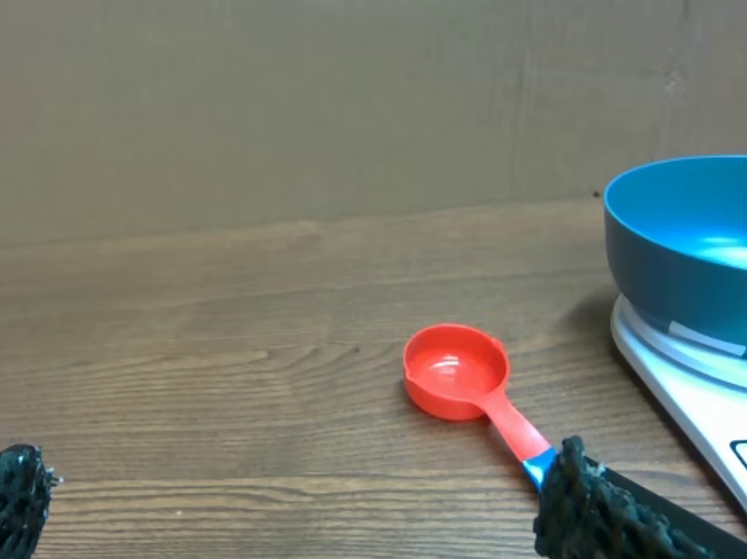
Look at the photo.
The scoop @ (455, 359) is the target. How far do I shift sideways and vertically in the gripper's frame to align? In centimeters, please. 10.2 centimetres to the right / 12.1 centimetres down.
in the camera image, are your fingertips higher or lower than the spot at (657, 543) Higher.
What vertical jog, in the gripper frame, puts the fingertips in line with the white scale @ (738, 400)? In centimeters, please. 10.1 centimetres down.
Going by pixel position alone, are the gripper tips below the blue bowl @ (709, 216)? Yes.
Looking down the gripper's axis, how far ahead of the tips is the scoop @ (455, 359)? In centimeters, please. 22.0 centimetres.
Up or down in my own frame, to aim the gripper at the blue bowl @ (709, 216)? Down.
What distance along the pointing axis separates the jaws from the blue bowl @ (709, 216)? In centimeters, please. 27.5 centimetres.
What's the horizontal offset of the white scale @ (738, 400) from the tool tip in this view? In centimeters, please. 23.2 centimetres to the right.
